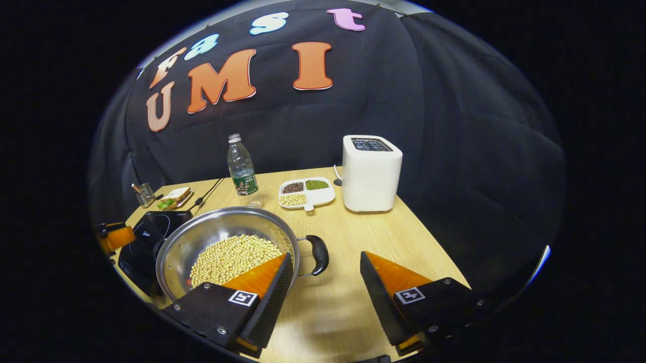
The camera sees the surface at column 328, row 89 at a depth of 54.5 cm.
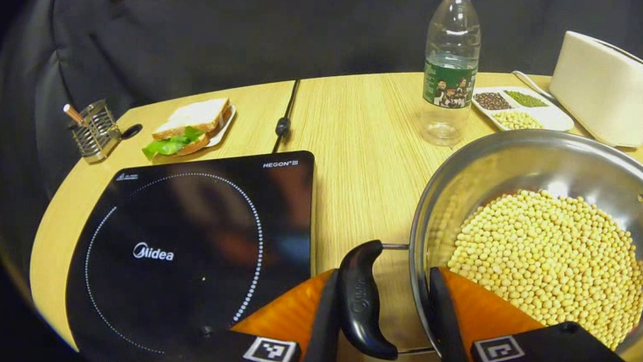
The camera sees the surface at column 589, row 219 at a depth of 16.2 cm.
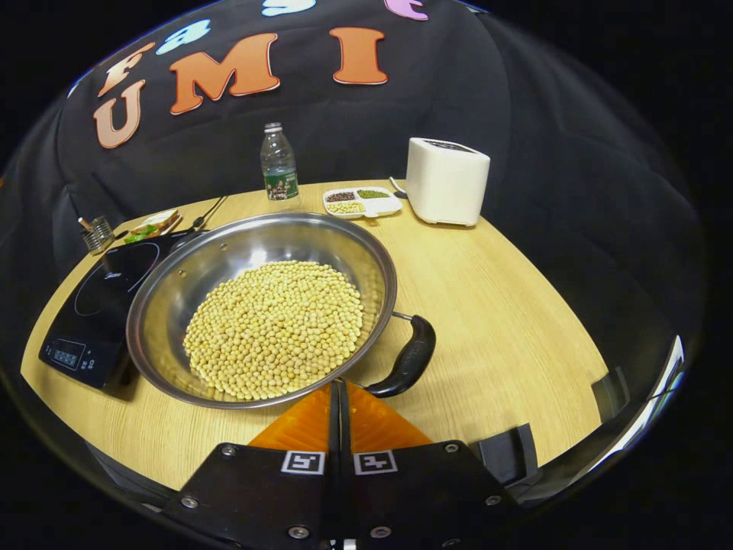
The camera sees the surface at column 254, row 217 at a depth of 27.6 cm.
